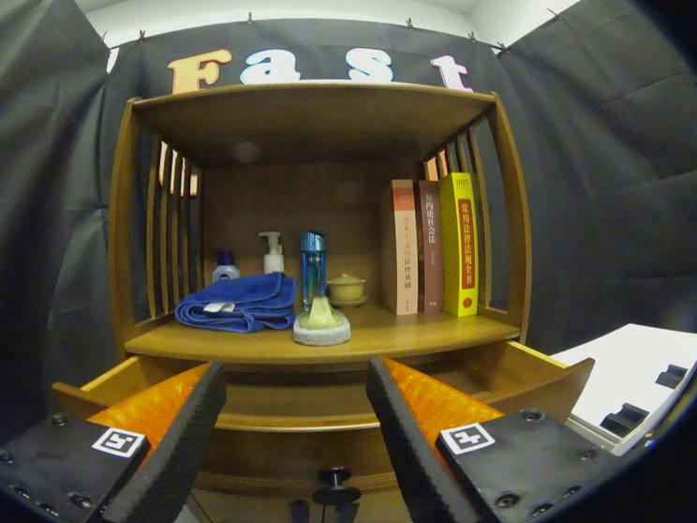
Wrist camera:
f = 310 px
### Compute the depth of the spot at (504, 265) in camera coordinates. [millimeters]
About 987 mm from the camera.

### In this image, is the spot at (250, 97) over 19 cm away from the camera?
Yes.

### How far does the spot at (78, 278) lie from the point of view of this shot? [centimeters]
Its depth is about 71.0 cm.

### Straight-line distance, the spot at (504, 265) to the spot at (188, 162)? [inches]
My estimate is 40.4 in.

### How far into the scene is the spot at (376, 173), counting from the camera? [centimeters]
Close to 72.0 cm.

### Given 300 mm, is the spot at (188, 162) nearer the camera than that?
No.

